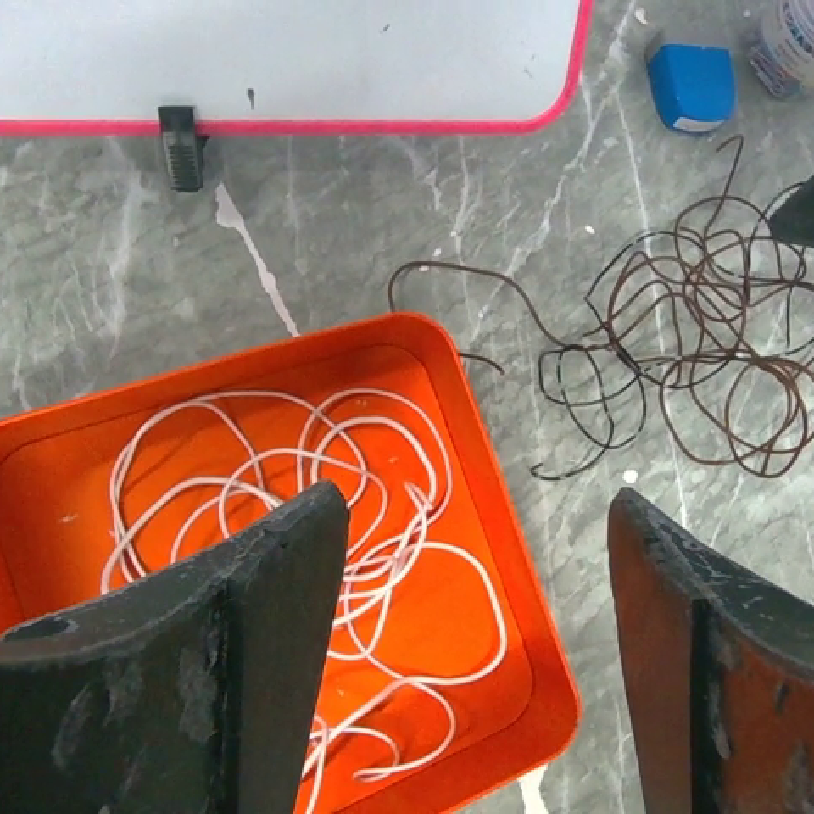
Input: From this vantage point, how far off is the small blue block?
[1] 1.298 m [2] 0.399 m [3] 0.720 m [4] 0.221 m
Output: 2
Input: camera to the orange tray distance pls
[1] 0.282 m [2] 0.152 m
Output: 1
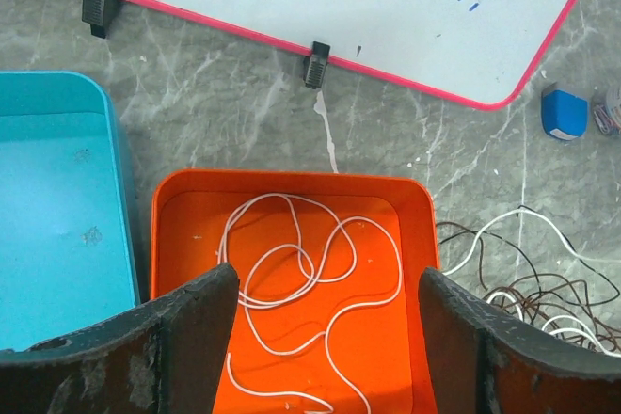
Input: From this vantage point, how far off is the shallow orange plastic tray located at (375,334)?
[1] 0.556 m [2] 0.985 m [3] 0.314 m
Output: 3
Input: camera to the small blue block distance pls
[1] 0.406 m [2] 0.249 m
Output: 1
